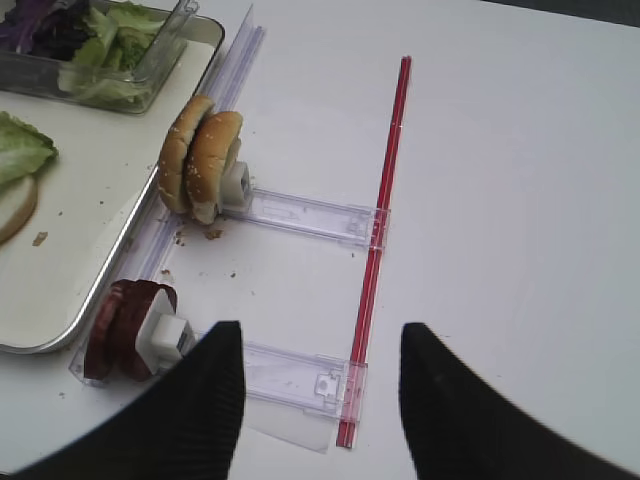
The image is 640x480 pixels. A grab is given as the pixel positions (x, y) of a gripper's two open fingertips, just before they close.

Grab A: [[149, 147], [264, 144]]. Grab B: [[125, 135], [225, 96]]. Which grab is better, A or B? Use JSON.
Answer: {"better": "A", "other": "slips"}

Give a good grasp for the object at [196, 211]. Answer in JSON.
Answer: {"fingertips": [[146, 171], [251, 130]]}

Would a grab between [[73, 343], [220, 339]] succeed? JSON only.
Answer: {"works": true}

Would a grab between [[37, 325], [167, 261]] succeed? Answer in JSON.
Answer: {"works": false, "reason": "slips"}

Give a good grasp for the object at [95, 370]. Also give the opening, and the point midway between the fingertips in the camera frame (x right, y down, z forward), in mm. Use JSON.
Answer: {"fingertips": [[67, 385], [198, 306]], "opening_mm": 85, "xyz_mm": [-116, 74, 305]}

